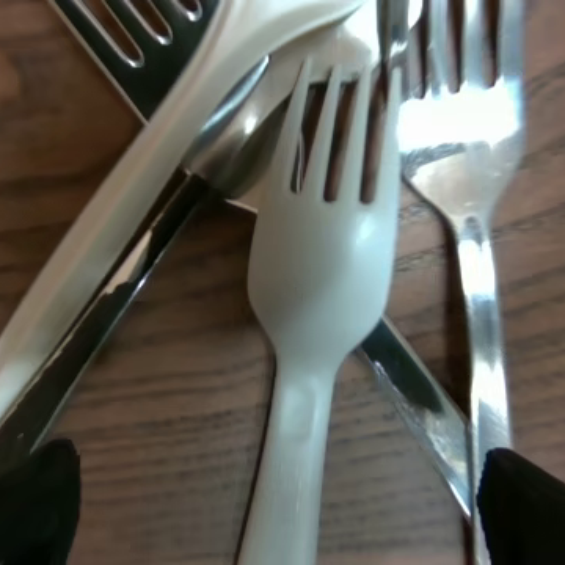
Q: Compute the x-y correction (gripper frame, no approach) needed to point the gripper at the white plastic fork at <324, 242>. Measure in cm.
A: right by 0.8 centimeters; up by 3.9 centimeters
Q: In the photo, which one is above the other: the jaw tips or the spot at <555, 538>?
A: the jaw tips
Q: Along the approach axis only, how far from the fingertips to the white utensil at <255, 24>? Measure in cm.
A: approximately 3.2 centimeters
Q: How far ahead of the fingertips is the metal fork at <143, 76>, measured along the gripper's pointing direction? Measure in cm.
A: approximately 3.3 centimeters
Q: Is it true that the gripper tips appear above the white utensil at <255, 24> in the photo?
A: no
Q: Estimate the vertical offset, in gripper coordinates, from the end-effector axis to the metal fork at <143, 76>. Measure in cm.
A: up by 6.5 centimeters
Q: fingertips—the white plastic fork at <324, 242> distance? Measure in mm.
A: approximately 42 millimeters
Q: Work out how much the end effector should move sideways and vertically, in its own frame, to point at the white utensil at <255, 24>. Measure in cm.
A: left by 0.4 centimeters; up by 7.4 centimeters
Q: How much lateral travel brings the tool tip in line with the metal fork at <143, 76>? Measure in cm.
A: left by 2.6 centimeters
